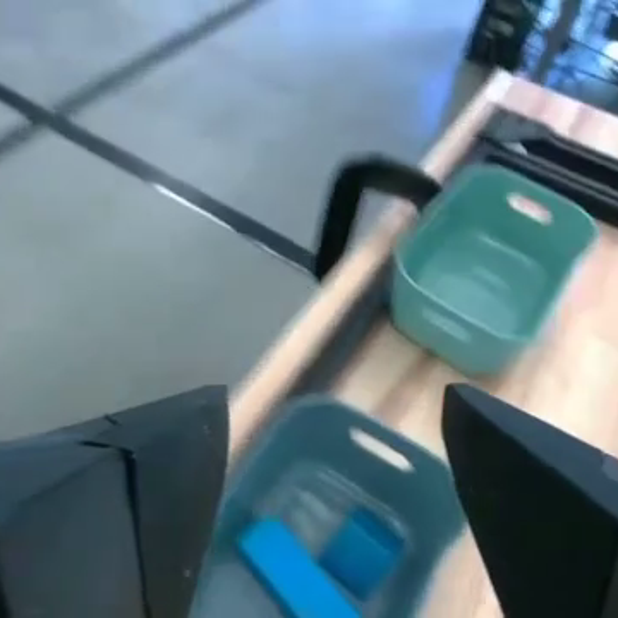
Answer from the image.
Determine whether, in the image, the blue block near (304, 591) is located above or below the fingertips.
Below.

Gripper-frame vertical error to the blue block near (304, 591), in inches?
Down by 6.5 inches.

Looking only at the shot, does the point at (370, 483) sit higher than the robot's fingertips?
No.

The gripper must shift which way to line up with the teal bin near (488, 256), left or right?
Right.

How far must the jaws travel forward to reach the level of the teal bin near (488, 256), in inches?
Around 13.2 inches.

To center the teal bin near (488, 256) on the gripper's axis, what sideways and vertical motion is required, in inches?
Right by 5.9 inches / down by 2.0 inches.

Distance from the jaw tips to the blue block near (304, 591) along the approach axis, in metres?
Around 0.112 metres.

